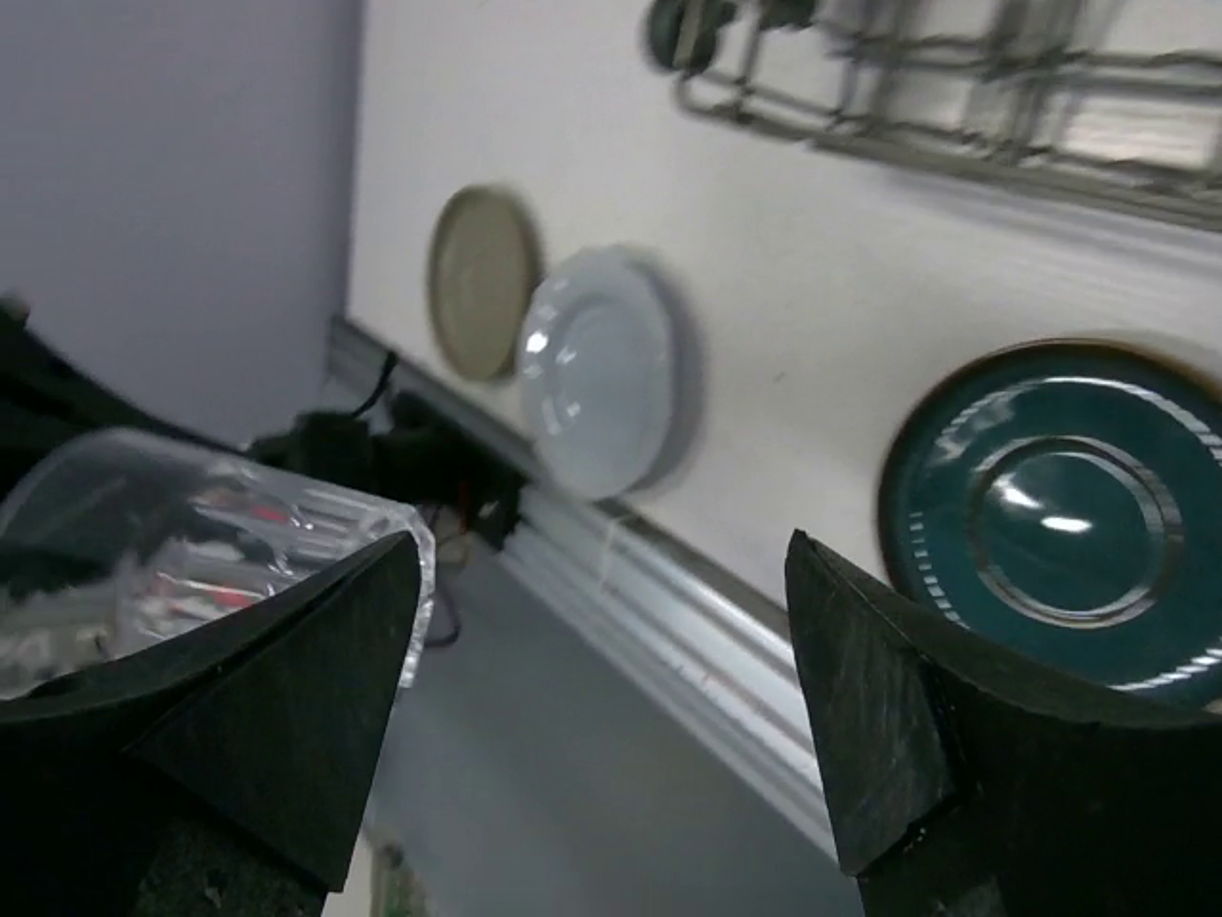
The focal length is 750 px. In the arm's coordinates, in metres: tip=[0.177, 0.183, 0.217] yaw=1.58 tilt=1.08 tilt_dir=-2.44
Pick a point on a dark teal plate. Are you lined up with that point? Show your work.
Dark teal plate: pixel (1051, 495)
Where the gripper would land if lowered straight down: (1035, 460)
Error right in the image ≈ 0.007 m
Error up in the image ≈ -0.013 m
Image right, in the arm's axes = (cos(yaw), sin(yaw)) = (cos(1.58), sin(1.58)) = (-0.009, 1.000)
Image up, in the arm's axes = (-sin(yaw), cos(yaw)) = (-1.000, -0.009)
Move = error right · image right + error up · image up = 0.007 · (-0.009, 1.000) + (-0.013) · (-1.000, -0.009) = (0.013, 0.007) m
Target = tip + move = (0.177, 0.183) + (0.013, 0.007) = (0.190, 0.190) m
Distance to move = √(0.013² + 0.007²) = 0.015 m
Lined up (within 0.02 m)? 0.015 < 0.02, so yes
